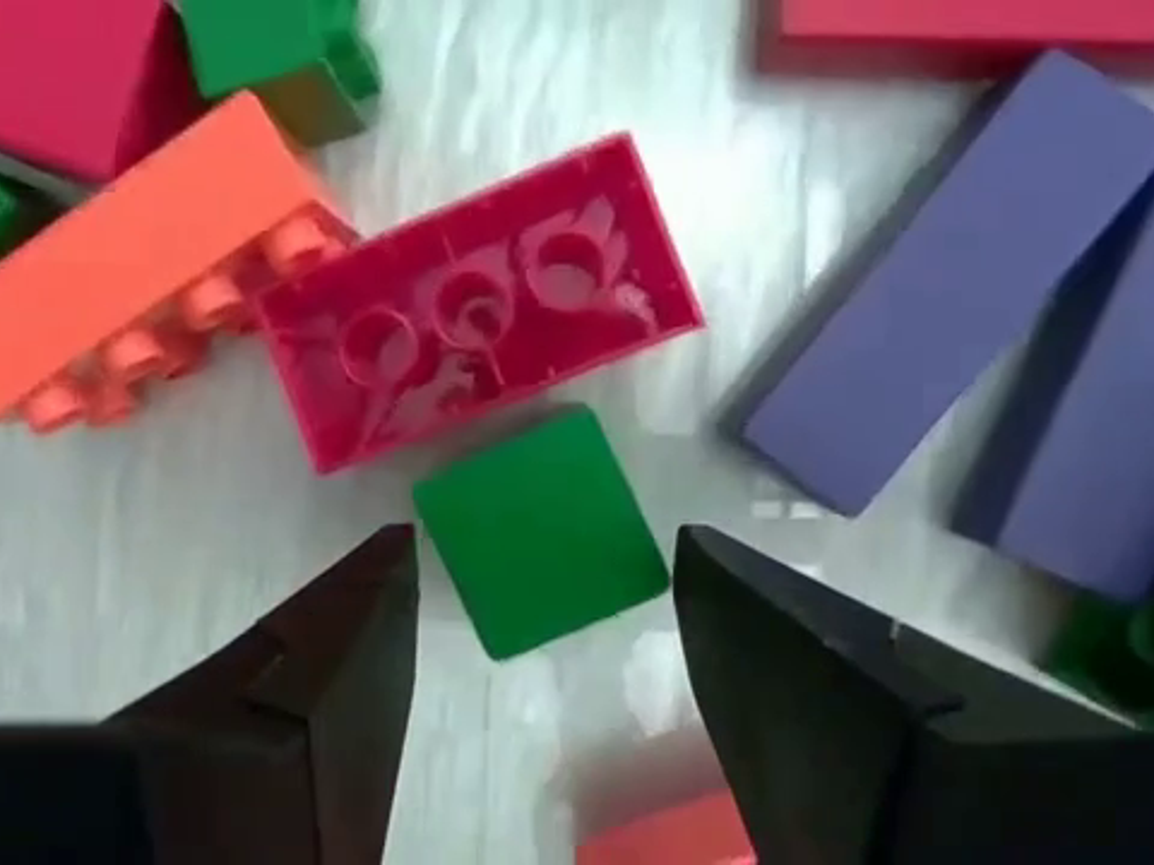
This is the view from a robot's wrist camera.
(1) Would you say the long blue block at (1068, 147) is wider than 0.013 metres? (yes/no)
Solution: yes
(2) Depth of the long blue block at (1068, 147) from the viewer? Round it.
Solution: The depth is 12 centimetres.
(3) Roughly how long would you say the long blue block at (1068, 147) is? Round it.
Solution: 8 centimetres or so.
